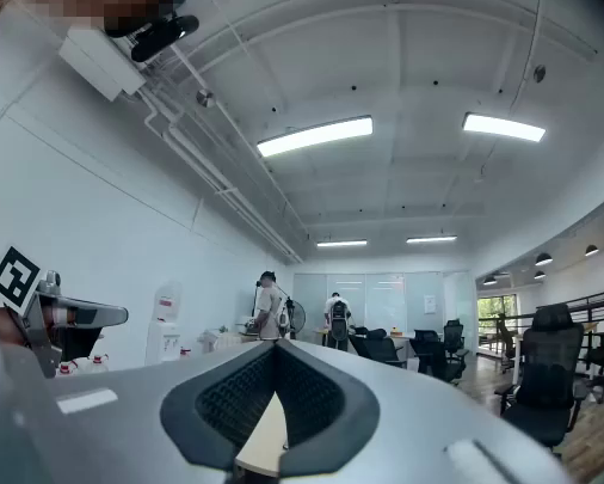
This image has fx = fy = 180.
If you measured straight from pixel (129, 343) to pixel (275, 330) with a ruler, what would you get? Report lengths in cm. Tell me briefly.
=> About 170 cm.
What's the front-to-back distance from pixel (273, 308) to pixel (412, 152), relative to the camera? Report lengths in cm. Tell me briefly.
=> Roughly 70 cm farther from the camera.
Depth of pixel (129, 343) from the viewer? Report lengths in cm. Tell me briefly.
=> Estimated at 123 cm.
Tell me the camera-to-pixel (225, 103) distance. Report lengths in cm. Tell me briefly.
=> 199 cm from the camera.
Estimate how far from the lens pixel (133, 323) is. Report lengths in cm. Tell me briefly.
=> Around 133 cm.
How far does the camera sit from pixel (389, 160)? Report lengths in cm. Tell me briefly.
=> Somewhere near 301 cm.
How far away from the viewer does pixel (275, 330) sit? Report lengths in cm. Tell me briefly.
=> Approximately 201 cm.
